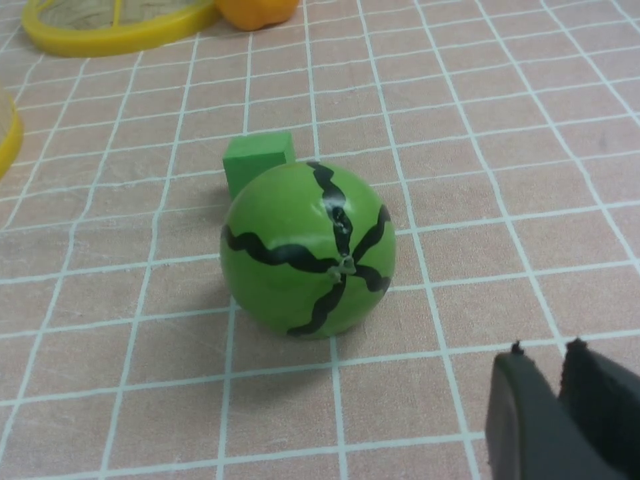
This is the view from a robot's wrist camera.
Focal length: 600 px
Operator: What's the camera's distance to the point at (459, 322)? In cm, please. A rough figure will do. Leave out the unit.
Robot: 28
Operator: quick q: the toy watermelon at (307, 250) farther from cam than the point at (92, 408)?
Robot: no
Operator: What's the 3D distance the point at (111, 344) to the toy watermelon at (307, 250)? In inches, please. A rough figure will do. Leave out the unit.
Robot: 5
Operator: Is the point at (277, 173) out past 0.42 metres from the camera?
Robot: no
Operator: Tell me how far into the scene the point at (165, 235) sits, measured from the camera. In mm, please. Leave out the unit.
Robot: 350
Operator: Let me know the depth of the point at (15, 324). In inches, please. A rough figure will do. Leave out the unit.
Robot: 12
